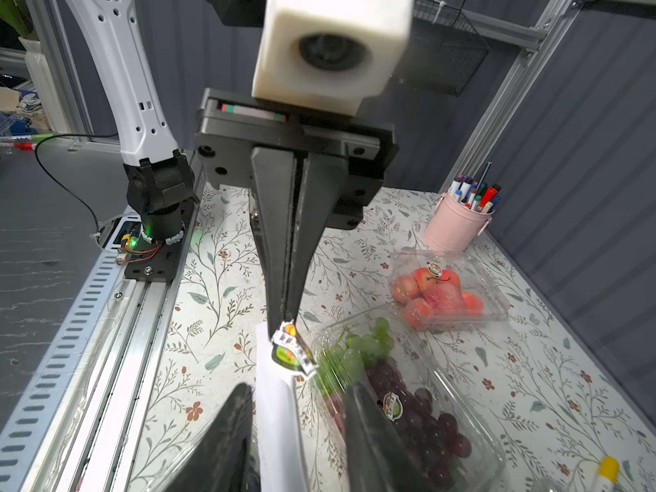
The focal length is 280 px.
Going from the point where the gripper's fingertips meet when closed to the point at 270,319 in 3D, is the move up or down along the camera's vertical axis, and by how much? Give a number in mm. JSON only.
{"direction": "up", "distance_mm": 21}

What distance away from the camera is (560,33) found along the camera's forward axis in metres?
0.644

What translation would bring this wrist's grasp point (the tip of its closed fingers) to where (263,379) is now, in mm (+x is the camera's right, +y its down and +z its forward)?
(-16, -2, 7)

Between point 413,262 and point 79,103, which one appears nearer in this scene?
point 413,262

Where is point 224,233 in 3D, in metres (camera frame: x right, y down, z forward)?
(-0.202, -0.023, 0.514)

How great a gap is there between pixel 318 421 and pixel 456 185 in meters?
0.486

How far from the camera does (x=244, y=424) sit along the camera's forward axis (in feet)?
0.241

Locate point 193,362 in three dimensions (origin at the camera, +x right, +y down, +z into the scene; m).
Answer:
(-0.175, 0.140, 0.344)

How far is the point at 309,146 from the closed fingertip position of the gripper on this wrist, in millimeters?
97

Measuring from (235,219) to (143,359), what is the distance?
29.0 cm

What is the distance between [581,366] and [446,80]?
52.4 centimetres

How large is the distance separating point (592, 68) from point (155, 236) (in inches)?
34.66

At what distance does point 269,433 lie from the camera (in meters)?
0.096

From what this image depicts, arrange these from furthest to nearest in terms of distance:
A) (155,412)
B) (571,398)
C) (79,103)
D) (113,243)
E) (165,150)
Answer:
(79,103)
(571,398)
(113,243)
(165,150)
(155,412)

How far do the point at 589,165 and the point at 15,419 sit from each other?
37.70 inches

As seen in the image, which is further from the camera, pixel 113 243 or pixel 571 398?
pixel 571 398

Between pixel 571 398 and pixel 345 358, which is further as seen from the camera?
pixel 571 398

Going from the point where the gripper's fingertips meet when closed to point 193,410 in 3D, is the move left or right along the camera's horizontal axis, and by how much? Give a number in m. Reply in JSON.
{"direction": "left", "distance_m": 0.148}

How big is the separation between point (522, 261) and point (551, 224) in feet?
0.330

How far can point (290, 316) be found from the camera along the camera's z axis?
11.4 centimetres

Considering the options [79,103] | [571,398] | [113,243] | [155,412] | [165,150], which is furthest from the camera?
[79,103]

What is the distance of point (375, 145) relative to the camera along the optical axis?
140mm

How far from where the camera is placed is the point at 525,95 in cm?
72.7

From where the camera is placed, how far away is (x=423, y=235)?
0.675 metres

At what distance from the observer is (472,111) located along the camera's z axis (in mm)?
779

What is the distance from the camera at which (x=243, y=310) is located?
412 mm

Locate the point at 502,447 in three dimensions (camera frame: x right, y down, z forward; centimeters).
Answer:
(22.0, 23.9, 37.8)
